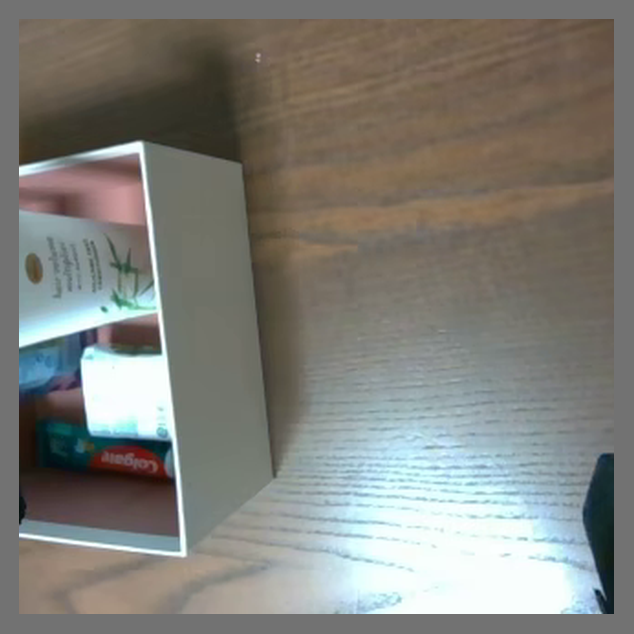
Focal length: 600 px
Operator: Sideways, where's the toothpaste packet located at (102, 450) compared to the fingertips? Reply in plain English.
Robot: 13 cm to the left to line up with the toothpaste packet located at (102, 450).
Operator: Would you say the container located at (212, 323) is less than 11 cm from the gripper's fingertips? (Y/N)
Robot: N.
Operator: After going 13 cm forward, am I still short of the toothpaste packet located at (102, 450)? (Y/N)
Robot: Y.
